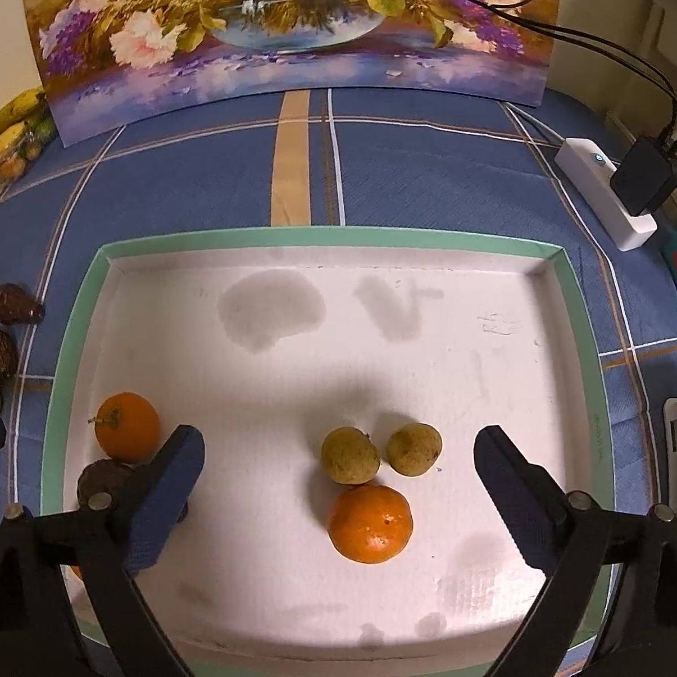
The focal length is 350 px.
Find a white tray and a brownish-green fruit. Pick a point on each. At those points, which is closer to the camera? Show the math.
White tray: at (373, 330), depth: about 18.2 cm
Brownish-green fruit: at (414, 447), depth: about 13.8 cm
Compare the depths: 13.8 < 18.2
Answer: brownish-green fruit
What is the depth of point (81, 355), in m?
0.162
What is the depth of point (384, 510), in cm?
12.2
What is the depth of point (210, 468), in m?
0.153
